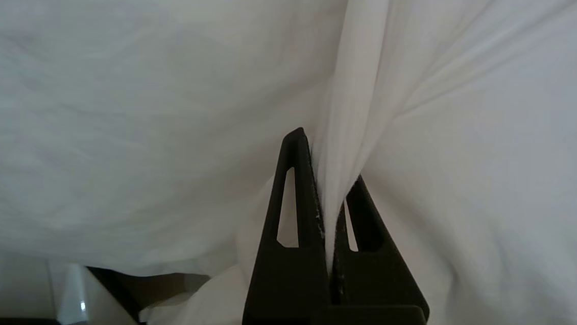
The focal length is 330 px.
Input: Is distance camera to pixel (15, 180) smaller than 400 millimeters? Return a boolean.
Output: True
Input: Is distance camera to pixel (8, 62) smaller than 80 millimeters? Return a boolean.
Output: False
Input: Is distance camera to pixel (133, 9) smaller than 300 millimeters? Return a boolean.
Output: True
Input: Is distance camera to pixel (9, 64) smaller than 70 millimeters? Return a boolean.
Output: False
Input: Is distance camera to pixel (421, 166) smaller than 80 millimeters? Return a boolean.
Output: False
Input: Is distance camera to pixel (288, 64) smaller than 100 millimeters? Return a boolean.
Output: False
